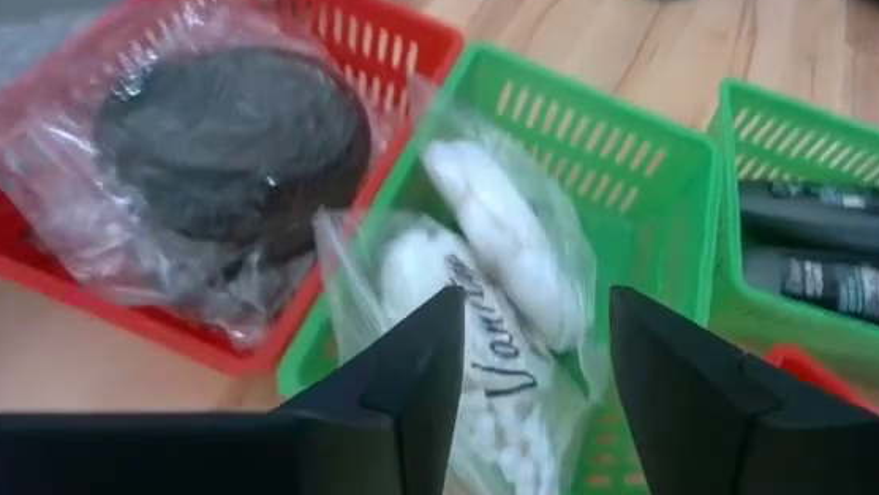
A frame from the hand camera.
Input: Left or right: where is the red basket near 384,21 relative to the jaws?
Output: Left
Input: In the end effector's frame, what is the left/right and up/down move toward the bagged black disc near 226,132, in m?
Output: 0.102 metres left and 0.023 metres up
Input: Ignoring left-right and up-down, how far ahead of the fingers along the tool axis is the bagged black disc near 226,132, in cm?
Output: ~7.4 centimetres
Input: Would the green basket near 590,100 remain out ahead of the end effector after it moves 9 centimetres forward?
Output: Yes
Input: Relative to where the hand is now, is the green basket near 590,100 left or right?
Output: Right
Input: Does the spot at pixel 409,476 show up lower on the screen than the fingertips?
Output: Yes
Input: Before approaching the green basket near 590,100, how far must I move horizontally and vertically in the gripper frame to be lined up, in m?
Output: 0.028 metres right and 0.028 metres up
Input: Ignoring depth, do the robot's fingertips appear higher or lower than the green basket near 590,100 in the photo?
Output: Lower
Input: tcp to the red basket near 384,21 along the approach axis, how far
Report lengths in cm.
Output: ~13.5 centimetres
